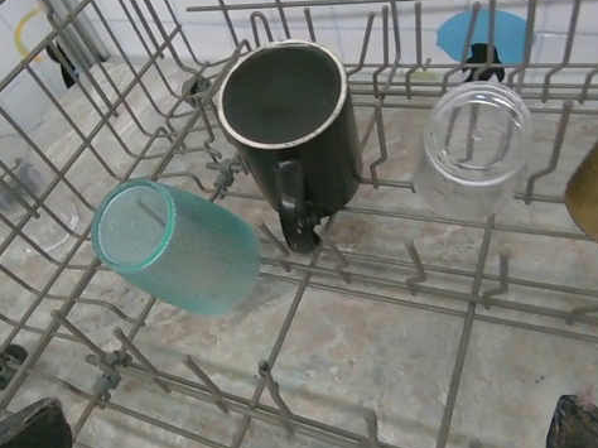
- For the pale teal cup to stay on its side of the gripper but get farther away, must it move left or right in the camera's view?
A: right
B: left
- B
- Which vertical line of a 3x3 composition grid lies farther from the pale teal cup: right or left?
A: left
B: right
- B
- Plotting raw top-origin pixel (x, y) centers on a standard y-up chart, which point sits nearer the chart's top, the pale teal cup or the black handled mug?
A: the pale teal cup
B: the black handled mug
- A
